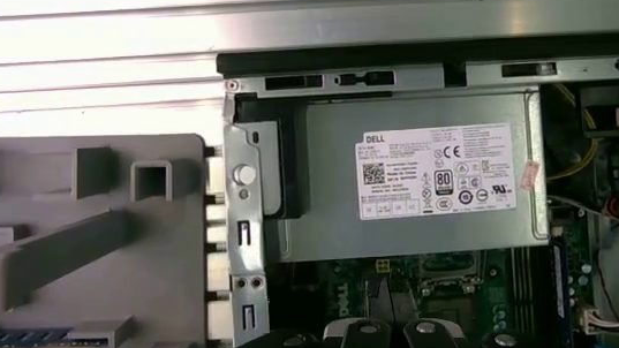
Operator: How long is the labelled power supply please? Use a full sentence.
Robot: The longest side of the labelled power supply is approximately 151 mm.
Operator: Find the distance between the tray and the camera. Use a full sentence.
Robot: In this image, the depth of the tray is roughly 330 mm.
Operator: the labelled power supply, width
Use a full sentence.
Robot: The breadth of the labelled power supply is about 83 mm.
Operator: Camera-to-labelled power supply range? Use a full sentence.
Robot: The image puts the labelled power supply at a depth of 224 mm.
